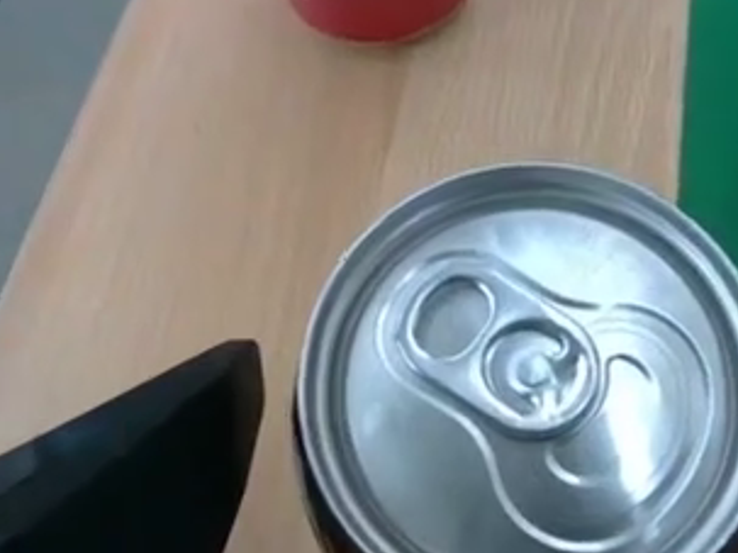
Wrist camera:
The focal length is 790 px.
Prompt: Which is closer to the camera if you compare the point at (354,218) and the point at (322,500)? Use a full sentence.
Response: For the point at (354,218) versus the point at (322,500), closer to the camera is the point at (322,500).

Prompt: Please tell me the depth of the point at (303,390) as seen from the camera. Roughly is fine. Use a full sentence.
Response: The range from the camera to the point at (303,390) is 9 cm.

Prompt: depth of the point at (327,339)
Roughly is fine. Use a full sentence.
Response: The point at (327,339) lies at roughly 10 cm from the camera.

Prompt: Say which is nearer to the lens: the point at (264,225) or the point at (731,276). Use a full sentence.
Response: Of the point at (731,276) and the point at (264,225), the one nearer the lens is the point at (731,276).

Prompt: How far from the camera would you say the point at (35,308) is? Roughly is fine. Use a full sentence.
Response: The point at (35,308) is at a depth of 25 cm.

